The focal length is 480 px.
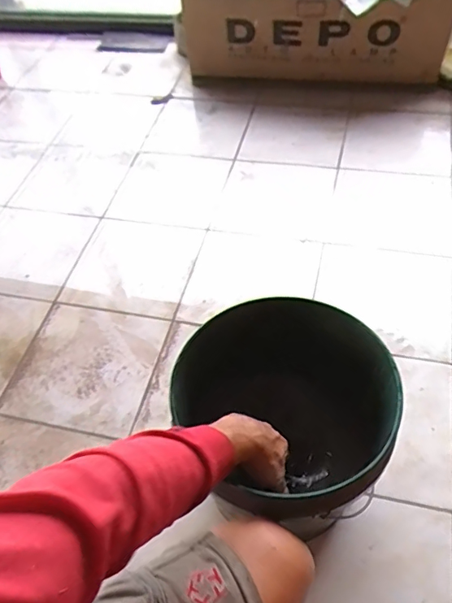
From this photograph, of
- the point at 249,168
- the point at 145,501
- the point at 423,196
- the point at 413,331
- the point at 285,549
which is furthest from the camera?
the point at 249,168

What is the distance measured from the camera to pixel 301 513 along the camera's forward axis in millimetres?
559

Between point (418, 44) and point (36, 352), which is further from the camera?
point (418, 44)

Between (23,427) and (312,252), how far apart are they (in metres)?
0.774

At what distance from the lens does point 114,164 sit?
148.1 cm

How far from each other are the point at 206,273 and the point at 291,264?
21.0 cm

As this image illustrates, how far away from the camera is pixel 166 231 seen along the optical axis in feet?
4.341

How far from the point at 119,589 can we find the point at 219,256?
34.01 inches

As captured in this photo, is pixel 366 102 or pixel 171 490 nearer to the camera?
pixel 171 490

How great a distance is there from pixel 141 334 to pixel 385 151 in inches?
35.64

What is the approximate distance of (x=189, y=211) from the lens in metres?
1.358

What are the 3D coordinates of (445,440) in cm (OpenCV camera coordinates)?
(41.3, 26.1, 87.9)

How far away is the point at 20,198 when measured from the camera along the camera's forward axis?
59.55 inches

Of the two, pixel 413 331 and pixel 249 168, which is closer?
pixel 413 331

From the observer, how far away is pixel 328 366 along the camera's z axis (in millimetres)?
711

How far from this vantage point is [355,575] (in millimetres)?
737

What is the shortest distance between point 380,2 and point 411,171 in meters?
0.476

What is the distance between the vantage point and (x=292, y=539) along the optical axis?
20.16 inches

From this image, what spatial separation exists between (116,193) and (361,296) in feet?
2.580

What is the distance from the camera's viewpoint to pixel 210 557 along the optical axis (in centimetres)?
47.2

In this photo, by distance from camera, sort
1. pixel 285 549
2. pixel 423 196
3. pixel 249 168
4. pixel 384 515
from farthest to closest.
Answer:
1. pixel 249 168
2. pixel 423 196
3. pixel 384 515
4. pixel 285 549

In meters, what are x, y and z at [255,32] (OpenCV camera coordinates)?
(0.093, -0.834, 1.605)

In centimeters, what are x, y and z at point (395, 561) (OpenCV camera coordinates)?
(27.8, 42.6, 74.6)
